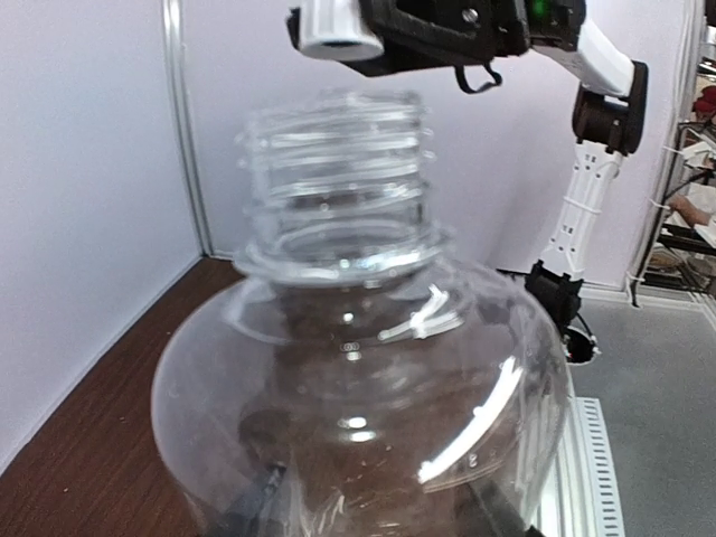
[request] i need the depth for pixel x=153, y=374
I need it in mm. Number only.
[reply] 535
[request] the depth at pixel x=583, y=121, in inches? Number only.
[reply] 15.6
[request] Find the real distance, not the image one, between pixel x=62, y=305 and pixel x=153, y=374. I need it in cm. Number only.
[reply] 20.6
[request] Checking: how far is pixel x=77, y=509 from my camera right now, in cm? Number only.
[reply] 32.0
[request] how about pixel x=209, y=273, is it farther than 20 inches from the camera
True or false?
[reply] true
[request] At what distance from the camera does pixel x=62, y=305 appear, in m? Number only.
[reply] 0.492
